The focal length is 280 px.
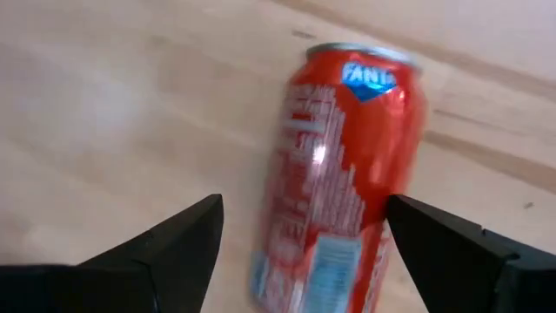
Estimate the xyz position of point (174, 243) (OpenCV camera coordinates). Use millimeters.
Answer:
(-25, 21, 69)

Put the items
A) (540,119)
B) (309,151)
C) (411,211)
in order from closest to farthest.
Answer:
(411,211)
(309,151)
(540,119)

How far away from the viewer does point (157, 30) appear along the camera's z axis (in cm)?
18.8

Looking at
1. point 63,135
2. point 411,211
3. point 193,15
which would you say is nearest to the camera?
point 411,211

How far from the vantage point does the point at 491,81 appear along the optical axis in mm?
150

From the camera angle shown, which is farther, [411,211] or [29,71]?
[29,71]

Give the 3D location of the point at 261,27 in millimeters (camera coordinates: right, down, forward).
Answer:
(-10, -79, 174)

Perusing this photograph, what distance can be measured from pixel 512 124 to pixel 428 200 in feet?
0.20

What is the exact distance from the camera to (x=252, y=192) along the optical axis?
0.18m

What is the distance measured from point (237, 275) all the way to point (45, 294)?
0.533 feet

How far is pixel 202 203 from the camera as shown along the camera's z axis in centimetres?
9.6

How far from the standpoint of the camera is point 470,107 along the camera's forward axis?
15.3 centimetres

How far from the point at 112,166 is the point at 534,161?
0.26 m

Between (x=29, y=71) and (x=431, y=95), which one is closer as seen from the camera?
(x=431, y=95)

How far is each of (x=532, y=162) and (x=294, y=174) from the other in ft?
0.45

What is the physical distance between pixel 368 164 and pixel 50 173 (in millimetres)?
231

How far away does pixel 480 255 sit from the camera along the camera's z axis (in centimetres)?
6.2

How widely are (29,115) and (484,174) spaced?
31.0 centimetres

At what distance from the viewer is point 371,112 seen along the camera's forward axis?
0.343ft

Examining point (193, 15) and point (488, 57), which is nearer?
point (488, 57)

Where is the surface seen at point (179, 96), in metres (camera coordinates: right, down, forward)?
(-0.065, -0.040, 0.188)

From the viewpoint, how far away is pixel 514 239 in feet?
0.50

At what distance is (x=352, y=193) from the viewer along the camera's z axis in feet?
0.35
